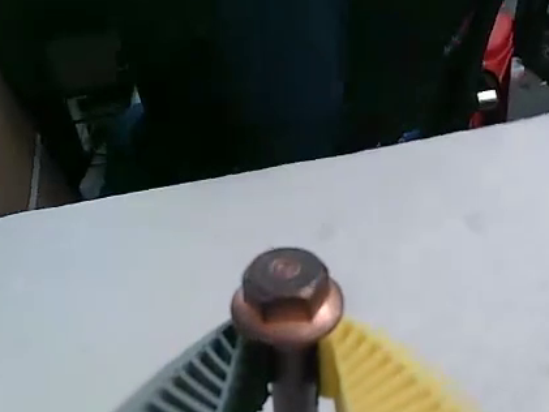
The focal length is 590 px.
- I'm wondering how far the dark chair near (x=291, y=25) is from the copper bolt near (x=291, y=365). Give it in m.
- roughly 0.621 m
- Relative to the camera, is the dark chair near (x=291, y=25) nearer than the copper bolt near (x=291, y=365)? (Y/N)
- N
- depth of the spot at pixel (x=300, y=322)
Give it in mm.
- roughly 114 mm
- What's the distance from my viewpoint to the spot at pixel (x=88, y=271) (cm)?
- roughly 48.3 cm
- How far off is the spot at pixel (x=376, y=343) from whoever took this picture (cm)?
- roughly 10.8 cm
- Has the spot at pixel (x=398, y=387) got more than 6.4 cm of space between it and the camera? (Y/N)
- Y
